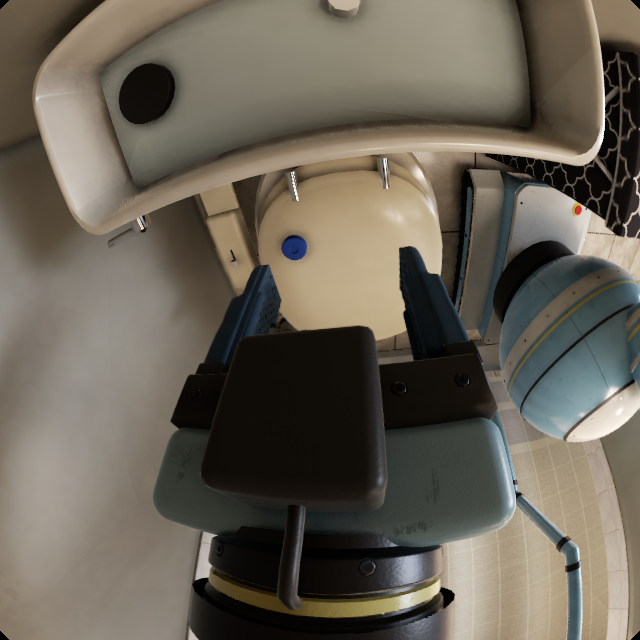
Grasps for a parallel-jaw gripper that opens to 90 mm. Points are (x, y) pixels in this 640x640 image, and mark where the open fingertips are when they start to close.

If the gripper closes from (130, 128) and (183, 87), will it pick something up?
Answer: No

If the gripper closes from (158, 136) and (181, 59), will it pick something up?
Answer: No

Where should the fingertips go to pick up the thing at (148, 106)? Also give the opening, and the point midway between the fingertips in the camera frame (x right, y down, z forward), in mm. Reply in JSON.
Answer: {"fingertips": [[137, 128], [162, 58]], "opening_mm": 76, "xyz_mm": [-162, -213, 151]}

